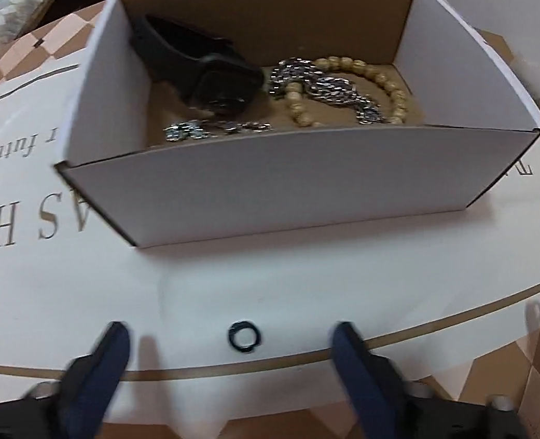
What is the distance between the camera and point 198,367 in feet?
0.399

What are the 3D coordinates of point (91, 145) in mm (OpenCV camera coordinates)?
(-61, -27, 96)

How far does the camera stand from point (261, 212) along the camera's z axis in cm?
12.6

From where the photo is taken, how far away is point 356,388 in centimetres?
8.7

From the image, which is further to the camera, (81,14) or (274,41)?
(81,14)

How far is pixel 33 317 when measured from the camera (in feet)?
0.410

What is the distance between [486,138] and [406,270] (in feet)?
0.240

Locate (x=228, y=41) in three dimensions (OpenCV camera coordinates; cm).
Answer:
(-2.1, -10.5, 16.6)

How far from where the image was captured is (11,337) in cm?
11.9

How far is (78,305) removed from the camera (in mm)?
129

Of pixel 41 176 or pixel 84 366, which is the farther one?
pixel 41 176

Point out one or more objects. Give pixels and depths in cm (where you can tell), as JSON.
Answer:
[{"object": "cloth-covered table", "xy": [31, 292], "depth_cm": 13.0}, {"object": "white cardboard box", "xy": [280, 178], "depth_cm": 10.4}, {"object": "black watch", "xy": [212, 69], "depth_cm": 13.7}, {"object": "small black ring", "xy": [245, 336]}, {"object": "wooden bead bracelet", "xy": [389, 90]}, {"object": "silver chain", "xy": [327, 87]}]

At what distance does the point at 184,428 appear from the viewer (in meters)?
0.110

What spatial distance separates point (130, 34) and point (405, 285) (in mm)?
192

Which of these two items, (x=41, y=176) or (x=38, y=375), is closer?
(x=38, y=375)

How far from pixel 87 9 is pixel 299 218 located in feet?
1.064

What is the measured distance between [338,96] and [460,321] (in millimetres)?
140

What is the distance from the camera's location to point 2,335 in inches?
4.67
